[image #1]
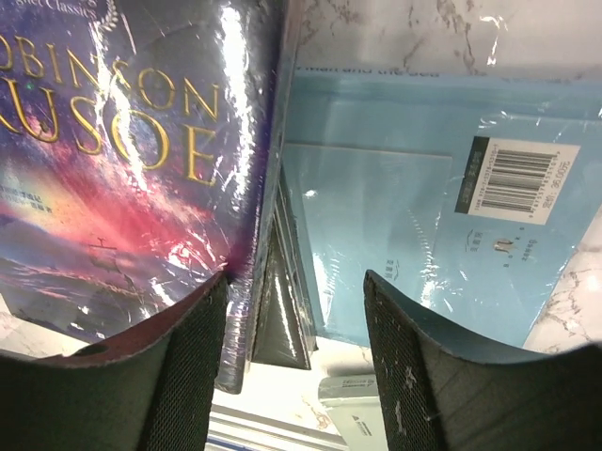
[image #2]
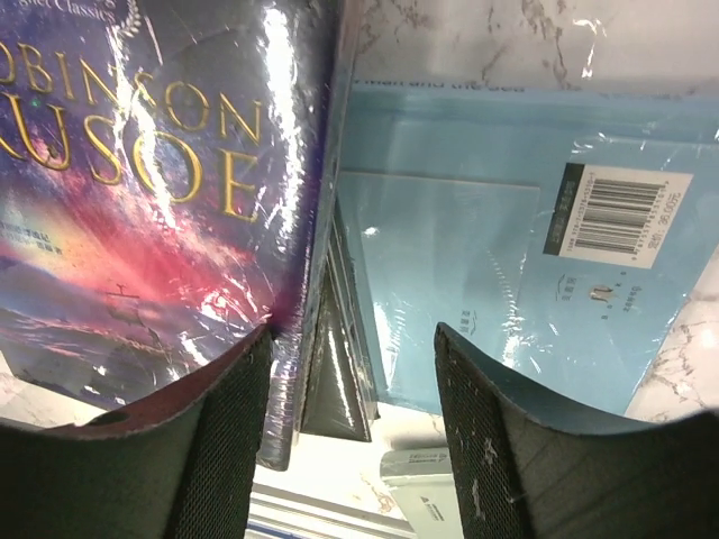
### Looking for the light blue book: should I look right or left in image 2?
Right

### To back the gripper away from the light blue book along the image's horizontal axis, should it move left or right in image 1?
Left

